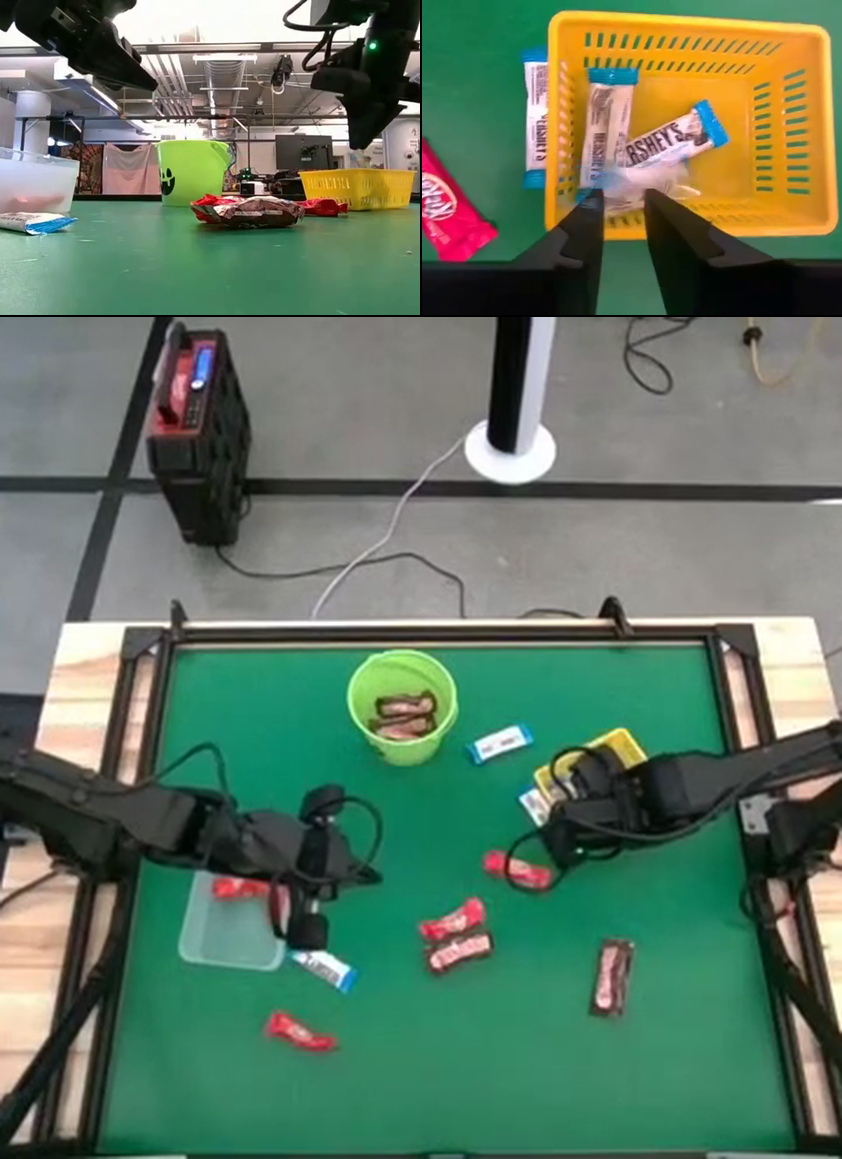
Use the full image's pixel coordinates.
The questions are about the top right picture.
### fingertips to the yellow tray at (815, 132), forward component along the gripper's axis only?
~5.7 cm.

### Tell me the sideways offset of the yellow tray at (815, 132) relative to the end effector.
Right: 10.8 cm.

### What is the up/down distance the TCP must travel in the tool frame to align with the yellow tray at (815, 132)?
Up: 1.3 cm.

